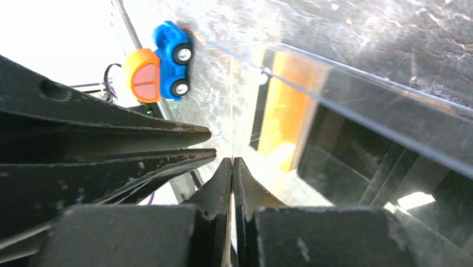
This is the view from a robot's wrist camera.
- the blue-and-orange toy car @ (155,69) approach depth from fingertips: 17.1 cm.
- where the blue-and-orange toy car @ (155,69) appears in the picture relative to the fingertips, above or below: Above.
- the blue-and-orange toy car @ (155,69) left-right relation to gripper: Left.
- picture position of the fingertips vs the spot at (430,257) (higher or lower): Higher.
